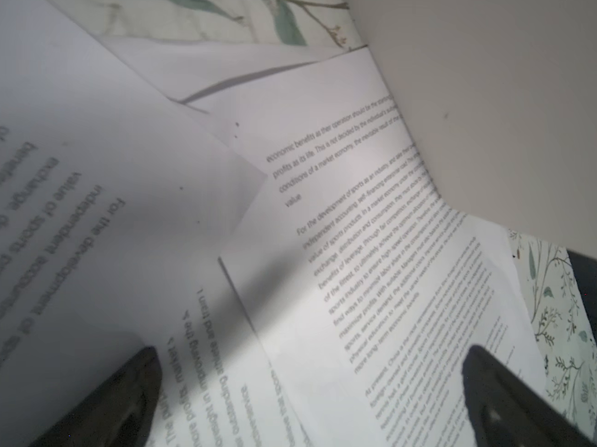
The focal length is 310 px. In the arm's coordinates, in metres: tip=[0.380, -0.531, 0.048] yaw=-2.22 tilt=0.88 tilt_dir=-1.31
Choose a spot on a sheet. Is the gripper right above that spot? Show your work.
Sheet: at (57, 204)
Where the gripper would land: (259, 343)
Error right in the picture ~ -0.065 m
Error up in the picture ~ 0.046 m
Picture right, in the arm's axes = (cos(yaw), sin(yaw)) = (cos(-2.22), sin(-2.22)) = (-0.605, -0.797)
Picture up, in the arm's axes = (-sin(yaw), cos(yaw)) = (0.797, -0.605)
Move = error right * picture right + error up * picture up = -0.065 * (-0.605, -0.797) + 0.046 * (0.797, -0.605) = (0.076, 0.024) m
New position = tip + move = (0.380, -0.531) + (0.076, 0.024) = (0.456, -0.507) m
Length of the move = sqrt(0.076**2 + 0.024**2) = 0.080 m
Lined up (within 0.02 m)? 0.080 >= 0.02, so no
